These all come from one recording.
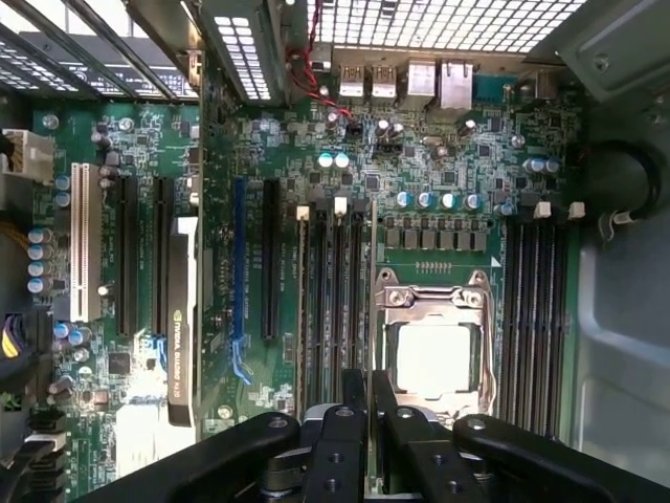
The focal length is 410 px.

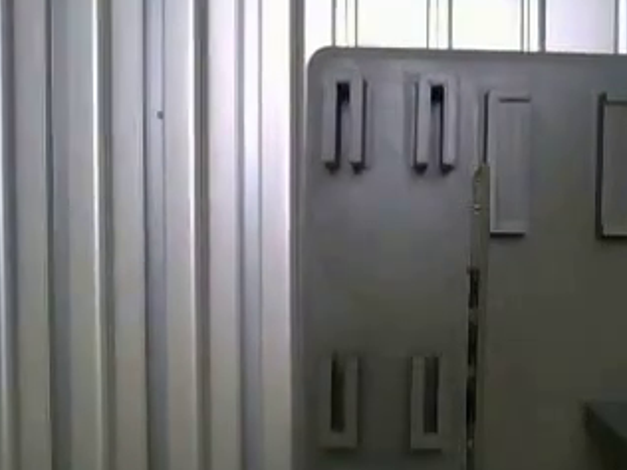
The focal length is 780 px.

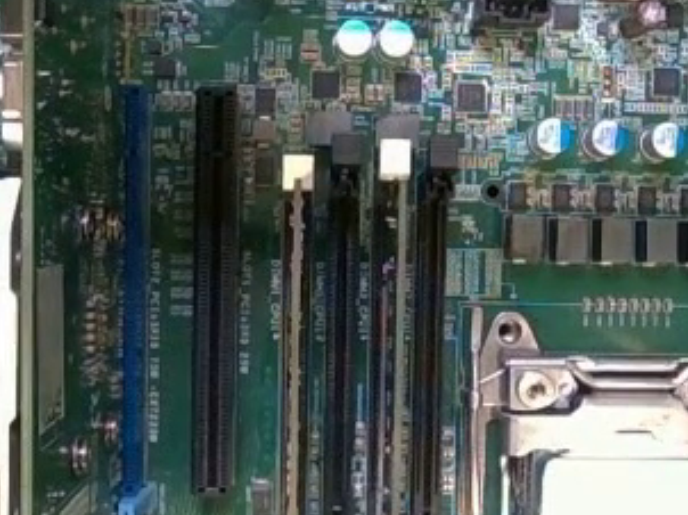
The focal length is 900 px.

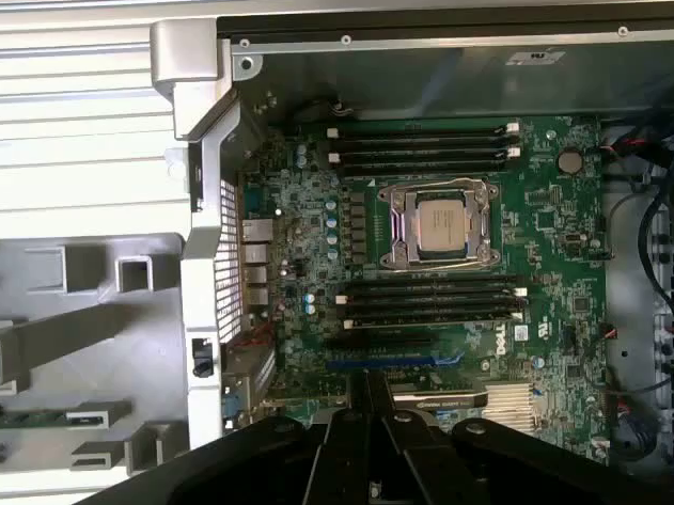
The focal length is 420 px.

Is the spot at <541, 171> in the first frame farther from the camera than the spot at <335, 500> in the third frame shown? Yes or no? yes
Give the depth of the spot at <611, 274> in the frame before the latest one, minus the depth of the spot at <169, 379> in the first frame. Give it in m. 0.039
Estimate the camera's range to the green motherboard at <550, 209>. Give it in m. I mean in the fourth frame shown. 0.355
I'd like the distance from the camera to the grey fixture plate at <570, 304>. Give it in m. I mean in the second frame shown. 0.312
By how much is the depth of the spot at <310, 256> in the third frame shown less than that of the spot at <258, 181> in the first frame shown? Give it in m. 0.037
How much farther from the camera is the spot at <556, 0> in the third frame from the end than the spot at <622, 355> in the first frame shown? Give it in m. 0.106
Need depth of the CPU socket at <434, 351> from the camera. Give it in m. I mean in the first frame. 0.240
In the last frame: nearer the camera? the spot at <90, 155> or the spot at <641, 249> spot at <641, 249>
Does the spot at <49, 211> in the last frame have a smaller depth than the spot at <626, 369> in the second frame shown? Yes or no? no
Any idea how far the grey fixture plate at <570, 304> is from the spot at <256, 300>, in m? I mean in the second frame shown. 0.131
